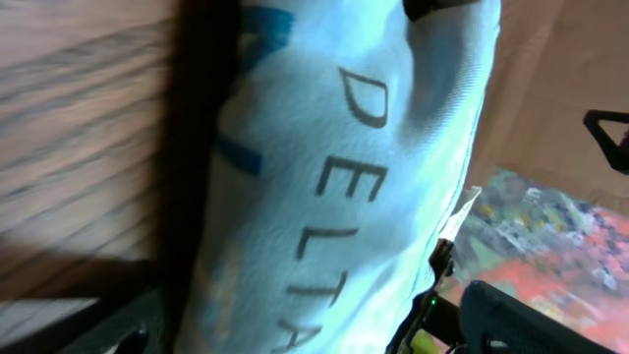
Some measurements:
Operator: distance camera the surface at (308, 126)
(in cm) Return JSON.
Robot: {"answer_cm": 6}
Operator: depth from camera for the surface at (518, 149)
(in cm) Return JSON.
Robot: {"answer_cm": 87}
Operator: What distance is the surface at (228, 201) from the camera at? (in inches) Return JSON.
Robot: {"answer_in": 3}
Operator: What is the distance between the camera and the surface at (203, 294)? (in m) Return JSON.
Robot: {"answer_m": 0.08}
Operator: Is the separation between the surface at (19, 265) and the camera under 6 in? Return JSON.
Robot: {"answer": true}
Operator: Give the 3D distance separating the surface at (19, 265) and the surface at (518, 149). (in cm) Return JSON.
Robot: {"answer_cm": 102}
